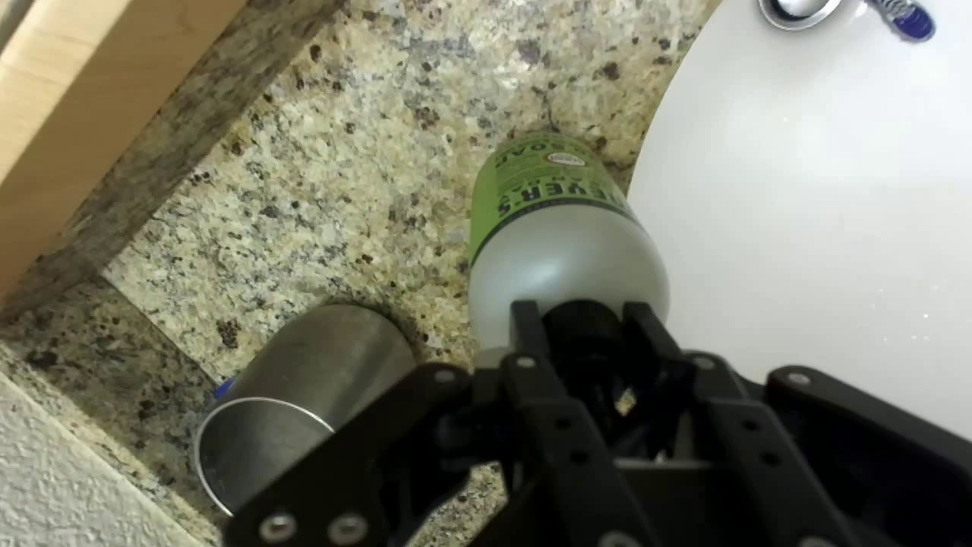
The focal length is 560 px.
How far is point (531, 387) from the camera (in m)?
0.115
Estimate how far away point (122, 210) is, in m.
0.288
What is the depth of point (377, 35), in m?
0.277
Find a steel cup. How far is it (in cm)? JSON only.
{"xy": [304, 396], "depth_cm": 23.4}
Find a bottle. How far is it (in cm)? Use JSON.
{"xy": [559, 242], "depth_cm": 16.8}
